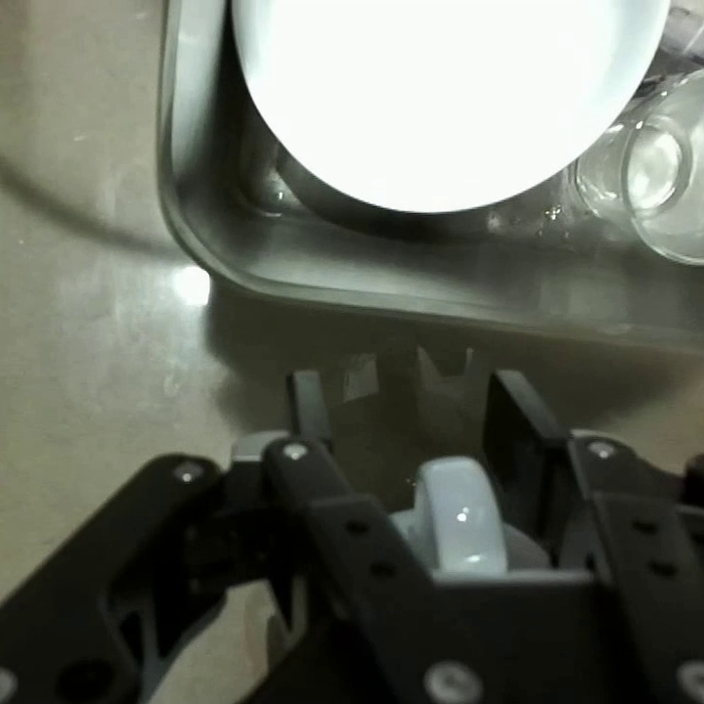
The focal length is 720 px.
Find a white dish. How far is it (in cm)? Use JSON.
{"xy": [435, 101], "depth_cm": 28.1}
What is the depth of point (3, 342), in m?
0.196
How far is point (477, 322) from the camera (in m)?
0.191
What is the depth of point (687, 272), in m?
0.325
